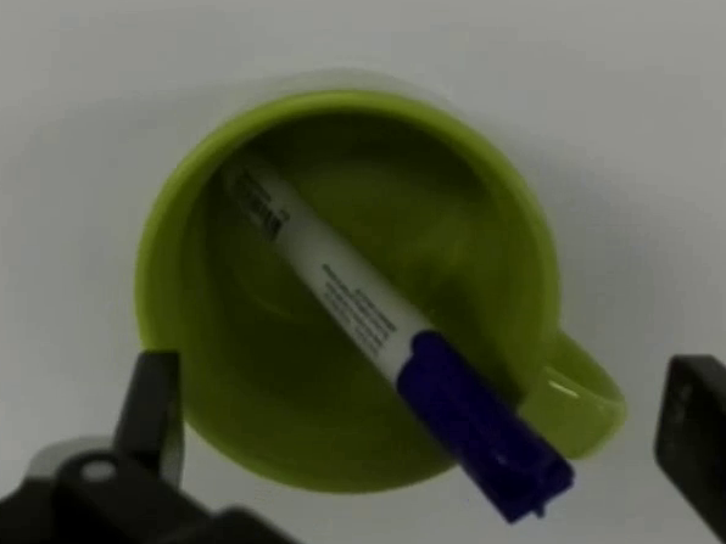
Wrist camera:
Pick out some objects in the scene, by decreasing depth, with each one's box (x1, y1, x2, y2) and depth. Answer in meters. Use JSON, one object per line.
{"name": "green mug", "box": [135, 89, 626, 493], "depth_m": 0.234}
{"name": "blue marker", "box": [222, 152, 574, 522], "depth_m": 0.170}

